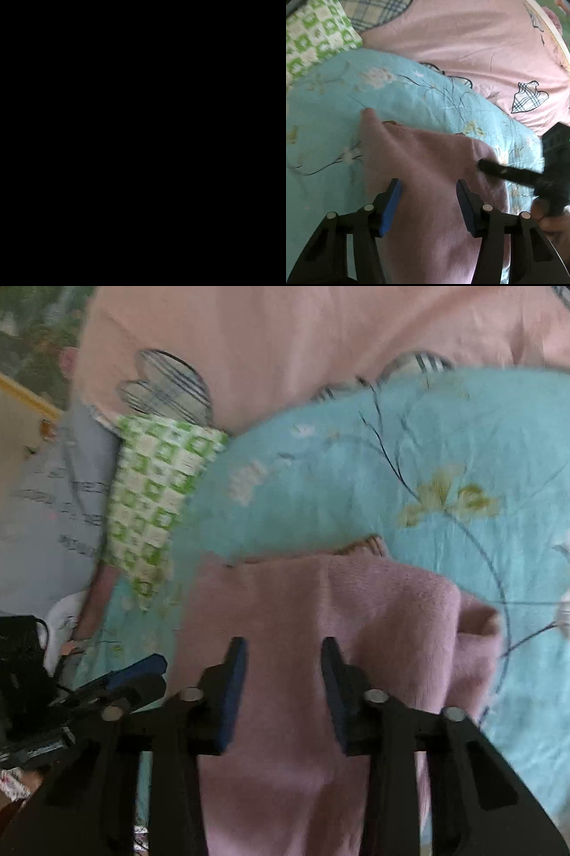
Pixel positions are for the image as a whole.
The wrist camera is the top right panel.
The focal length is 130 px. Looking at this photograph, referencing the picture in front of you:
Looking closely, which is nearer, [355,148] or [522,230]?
[522,230]

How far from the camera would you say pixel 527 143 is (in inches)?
18.72

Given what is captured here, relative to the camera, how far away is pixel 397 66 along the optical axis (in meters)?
0.293

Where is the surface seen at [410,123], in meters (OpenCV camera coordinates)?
(-0.034, -0.035, 0.255)

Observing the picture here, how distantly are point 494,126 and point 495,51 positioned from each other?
23.3 cm

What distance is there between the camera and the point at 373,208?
72 mm

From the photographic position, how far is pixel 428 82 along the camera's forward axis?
0.320 m

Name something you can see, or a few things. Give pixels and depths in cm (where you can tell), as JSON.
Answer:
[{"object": "pink duvet", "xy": [475, 44], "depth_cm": 26.5}, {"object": "green-and-white checked pillow", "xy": [300, 44]}, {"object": "turquoise floral quilt", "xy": [410, 92], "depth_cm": 28.4}]

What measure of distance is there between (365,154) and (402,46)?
286mm

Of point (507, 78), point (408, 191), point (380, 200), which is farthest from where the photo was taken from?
point (507, 78)

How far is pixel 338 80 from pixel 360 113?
0.095 meters

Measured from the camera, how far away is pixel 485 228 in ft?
0.199

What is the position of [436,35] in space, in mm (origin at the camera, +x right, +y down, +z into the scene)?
(19, -246, 242)

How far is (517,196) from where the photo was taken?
0.344 metres

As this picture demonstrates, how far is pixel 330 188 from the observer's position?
0.505 ft

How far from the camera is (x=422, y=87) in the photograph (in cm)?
30.4

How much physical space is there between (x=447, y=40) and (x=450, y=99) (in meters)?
0.157

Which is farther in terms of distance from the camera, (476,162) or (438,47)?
(438,47)
